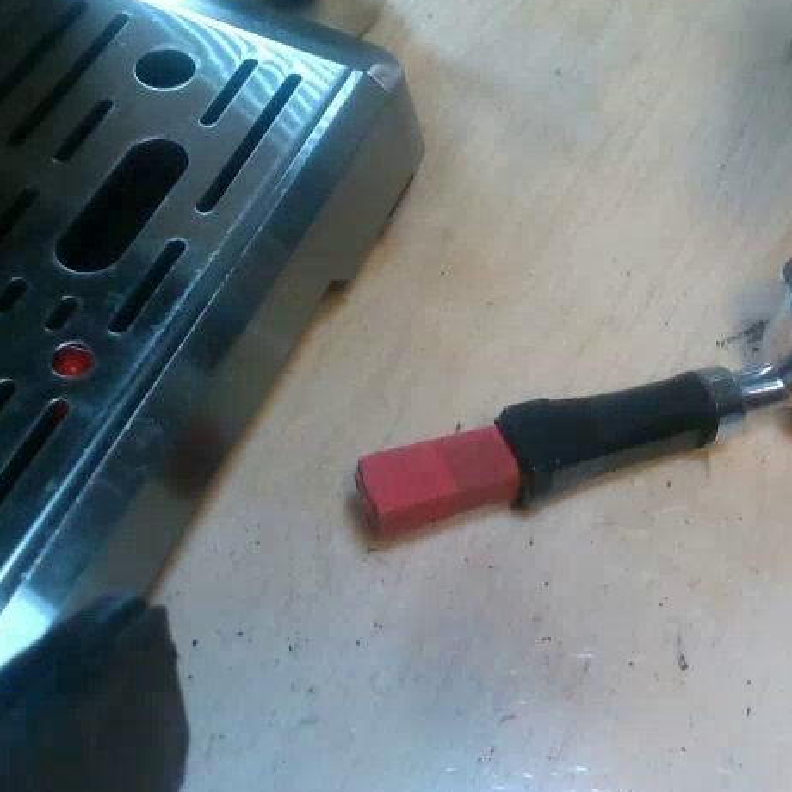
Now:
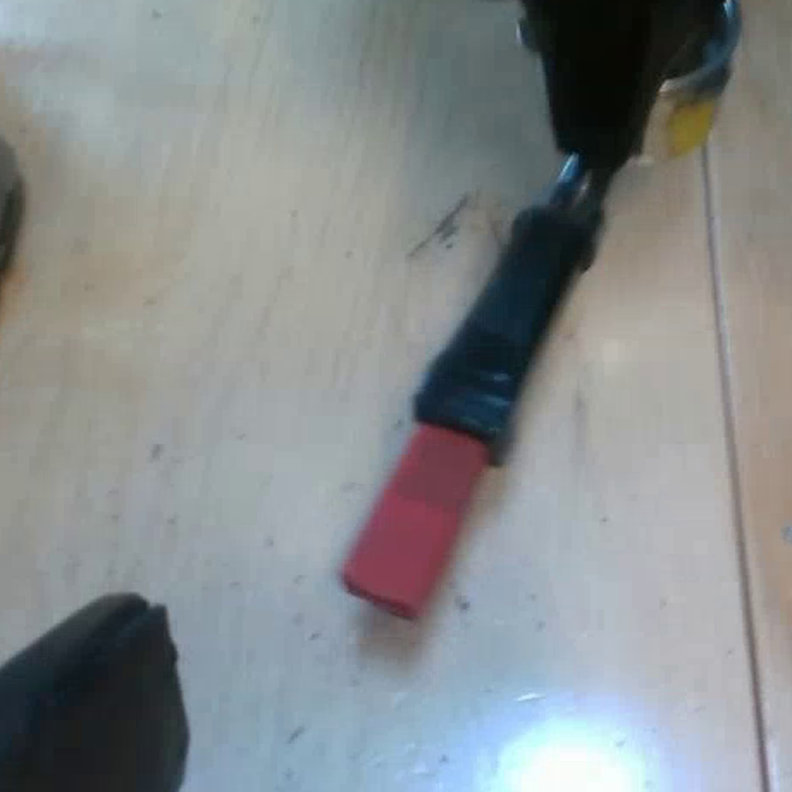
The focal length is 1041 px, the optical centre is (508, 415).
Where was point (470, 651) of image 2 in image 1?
[681, 706]
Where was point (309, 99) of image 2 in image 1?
[668, 183]
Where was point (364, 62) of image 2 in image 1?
[724, 168]
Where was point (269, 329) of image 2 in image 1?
[580, 362]
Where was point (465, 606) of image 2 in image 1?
[684, 667]
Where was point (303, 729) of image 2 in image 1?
[516, 714]
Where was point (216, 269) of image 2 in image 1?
[550, 296]
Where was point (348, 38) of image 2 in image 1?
[716, 144]
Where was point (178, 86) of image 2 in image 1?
[561, 136]
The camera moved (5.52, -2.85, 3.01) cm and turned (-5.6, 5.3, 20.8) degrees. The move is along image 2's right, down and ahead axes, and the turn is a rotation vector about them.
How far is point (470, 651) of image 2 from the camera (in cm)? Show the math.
In image 1: (681, 706)
Lens distortion: small
Corrected for the turn = (681, 706) rotated by (5.6, -5.3, -20.8) degrees = (654, 537)
Disparity in x = 654 − 470 = 184 px
Pixels from centre = 654 − 508 = 146 px
Depth = (focal length × move right − pixels from centre × move ahead) / disparity = (1041 × 5.52 − 146 × 3.01) / 184 = (5746.32 − 439.46) / 184 = 5306.86 / 184 = 28.8 cm
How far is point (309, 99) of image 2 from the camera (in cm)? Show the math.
In image 1: (668, 183)
Lens distortion: small
Corrected for the turn = (668, 183) rotated by (5.6, -5.3, -20.8) degrees = (463, 52)
Disparity in x = 463 − 309 = 154 px
Pixels from centre = 463 − 508 = -45 px
Depth = (focal length × move right − pixels from centre × move ahead) / disparity = (1041 × 5.52 − (-45) × 3.01) / 154 = (5746.32 − (-135.45)) / 154 = 5881.77 / 154 = 38.2 cm
